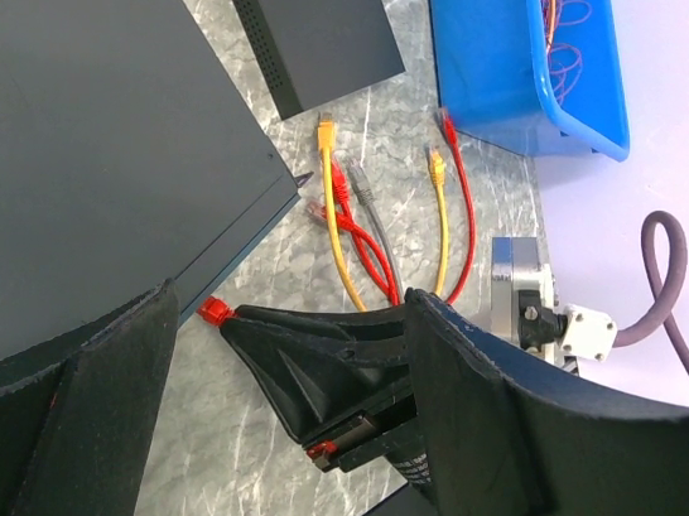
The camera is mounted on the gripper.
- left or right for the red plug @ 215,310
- The red plug @ 215,310? left.
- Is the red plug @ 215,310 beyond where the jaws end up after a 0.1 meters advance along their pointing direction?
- no
